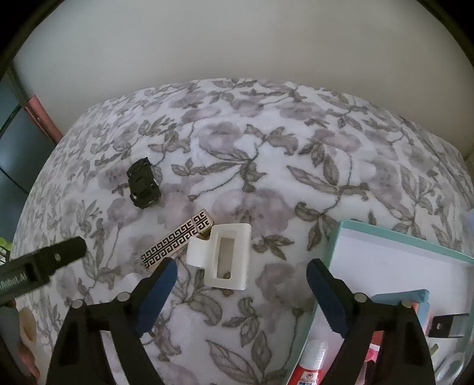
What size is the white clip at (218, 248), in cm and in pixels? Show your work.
Real span ≈ 5.0 cm
Edge pixels: (215, 287), (220, 224)
Span in pixels = √((220 - 215)² + (287 - 224)²) = 63 px
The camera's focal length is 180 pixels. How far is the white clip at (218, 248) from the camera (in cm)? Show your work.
Depth = focal length × real span / span in pixels = 180 × 5.0 / 63 = 14.3 cm
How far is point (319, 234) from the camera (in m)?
0.157
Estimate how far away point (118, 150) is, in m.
0.261
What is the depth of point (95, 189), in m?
0.221
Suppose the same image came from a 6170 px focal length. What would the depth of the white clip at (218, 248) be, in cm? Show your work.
Depth = focal length × real span / span in pixels = 6170 × 5.0 / 63 = 489.7 cm
